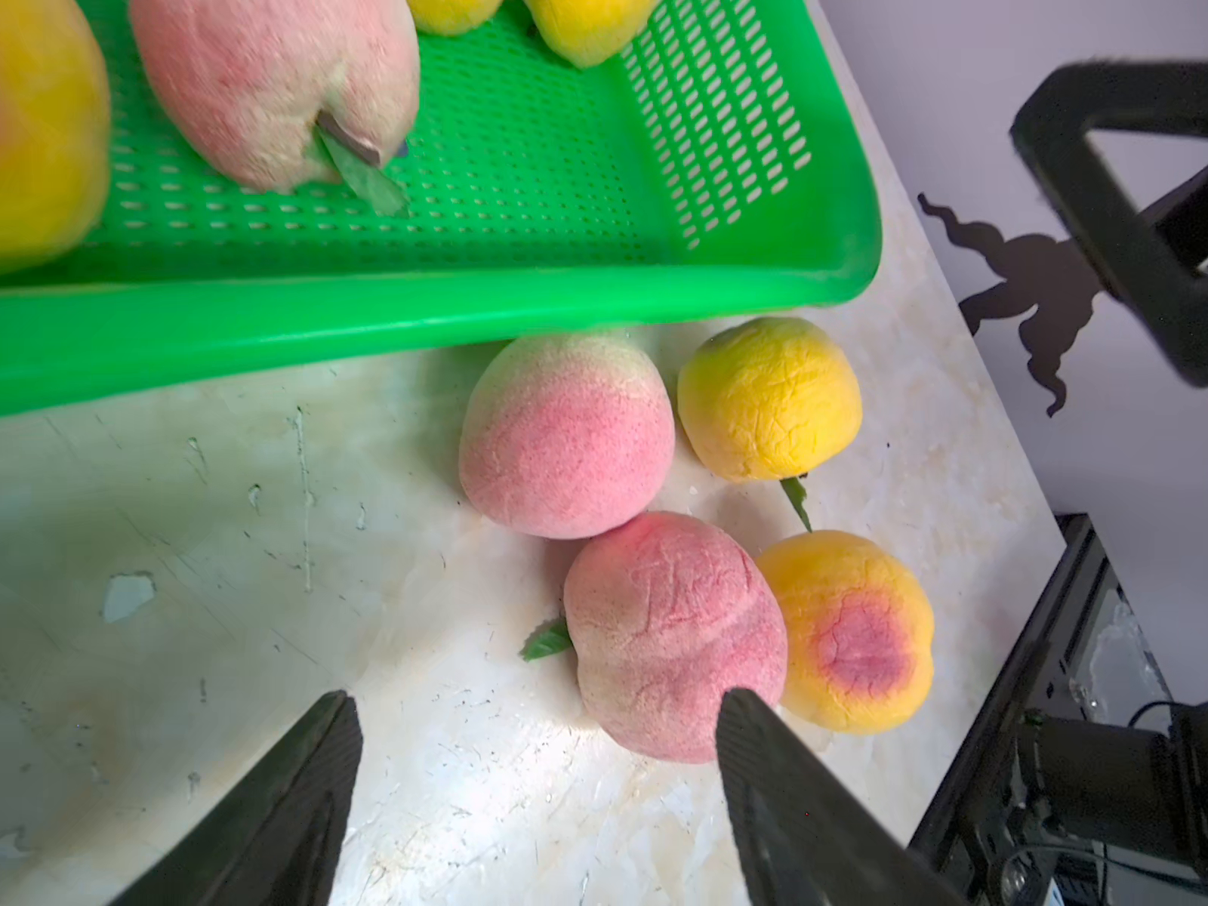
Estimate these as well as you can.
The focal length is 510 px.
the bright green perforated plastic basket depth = 29 centimetres
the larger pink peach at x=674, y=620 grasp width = 7 centimetres
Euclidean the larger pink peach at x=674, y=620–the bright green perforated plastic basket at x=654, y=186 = 23 centimetres
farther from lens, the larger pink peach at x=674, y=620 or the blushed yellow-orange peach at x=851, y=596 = the blushed yellow-orange peach
